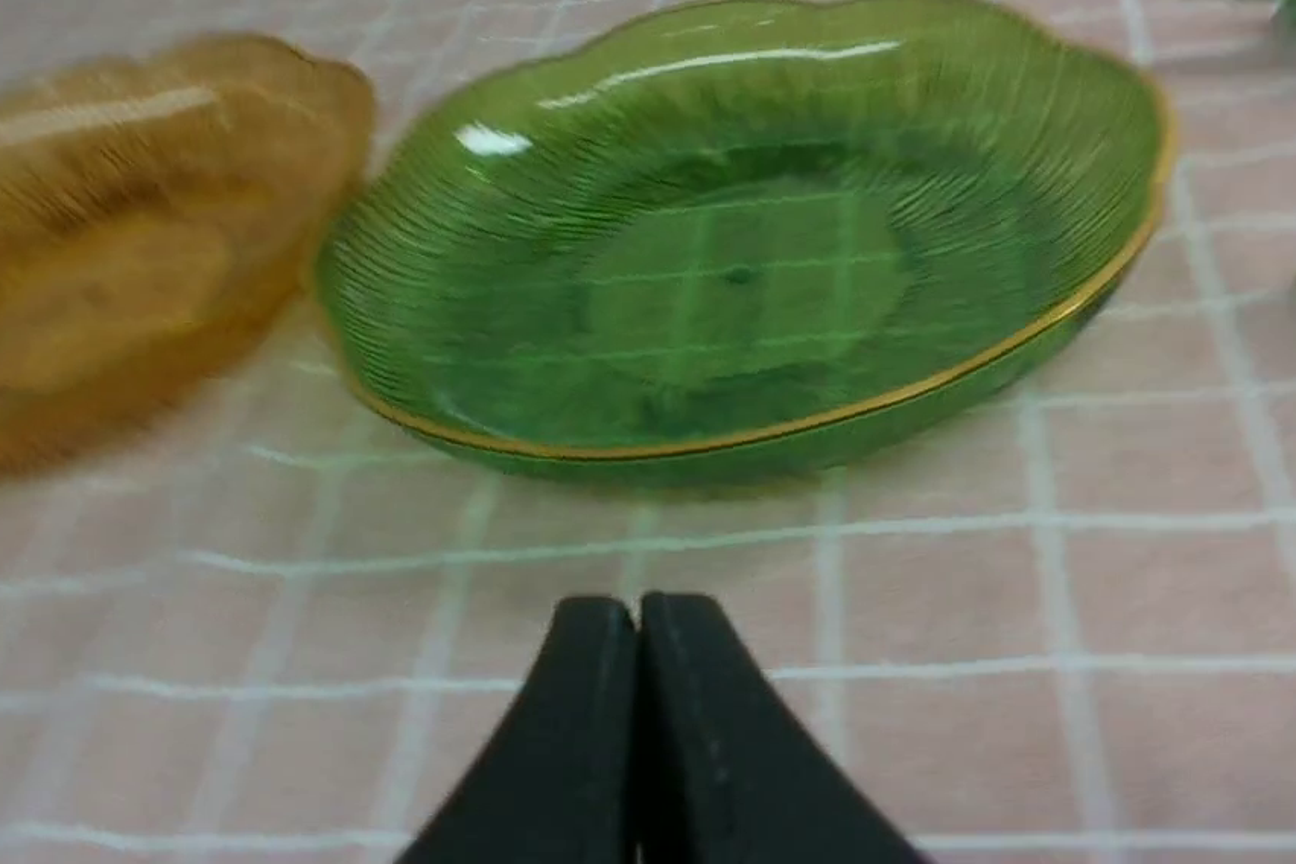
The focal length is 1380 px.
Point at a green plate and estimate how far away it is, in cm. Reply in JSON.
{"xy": [741, 230], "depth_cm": 43.6}
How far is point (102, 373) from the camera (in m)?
0.416
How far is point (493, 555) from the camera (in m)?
0.343
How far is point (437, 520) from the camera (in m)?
0.359
